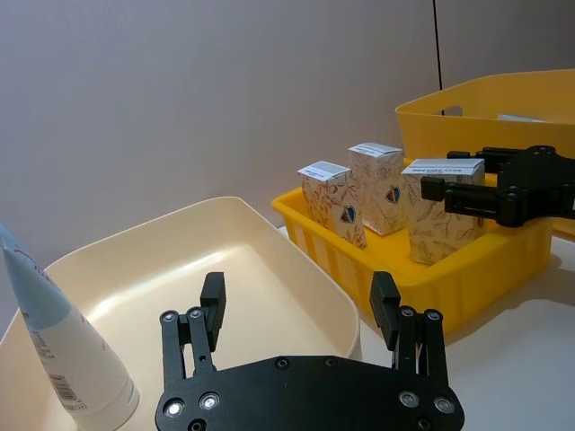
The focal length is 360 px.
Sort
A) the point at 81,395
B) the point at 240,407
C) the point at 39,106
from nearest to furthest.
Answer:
the point at 240,407 → the point at 81,395 → the point at 39,106

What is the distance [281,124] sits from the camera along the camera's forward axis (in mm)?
489

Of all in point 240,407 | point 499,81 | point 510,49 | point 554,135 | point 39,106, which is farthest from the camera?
point 510,49

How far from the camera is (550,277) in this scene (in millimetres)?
298

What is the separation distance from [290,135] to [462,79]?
1.059 feet

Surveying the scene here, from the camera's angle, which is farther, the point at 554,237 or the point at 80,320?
the point at 554,237

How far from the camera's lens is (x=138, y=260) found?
0.458 m

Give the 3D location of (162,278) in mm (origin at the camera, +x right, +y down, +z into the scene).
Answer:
(-164, 81, 465)

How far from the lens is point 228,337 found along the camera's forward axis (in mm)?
342

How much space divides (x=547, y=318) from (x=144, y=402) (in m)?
0.331

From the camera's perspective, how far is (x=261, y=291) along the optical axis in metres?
0.390

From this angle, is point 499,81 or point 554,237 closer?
point 554,237

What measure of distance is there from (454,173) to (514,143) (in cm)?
9.9

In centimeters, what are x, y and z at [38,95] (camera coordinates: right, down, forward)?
(-26.6, -13.0, 37.4)

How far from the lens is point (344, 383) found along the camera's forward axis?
12.1cm

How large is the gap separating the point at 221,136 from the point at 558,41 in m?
0.647

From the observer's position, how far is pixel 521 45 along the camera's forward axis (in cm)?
61.3

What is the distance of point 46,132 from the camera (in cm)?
38.7

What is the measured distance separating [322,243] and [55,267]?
0.318 meters

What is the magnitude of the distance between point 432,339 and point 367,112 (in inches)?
17.56

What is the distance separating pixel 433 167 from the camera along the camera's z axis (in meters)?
0.312

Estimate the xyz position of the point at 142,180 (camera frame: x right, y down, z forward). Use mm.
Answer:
(-181, -45, 443)
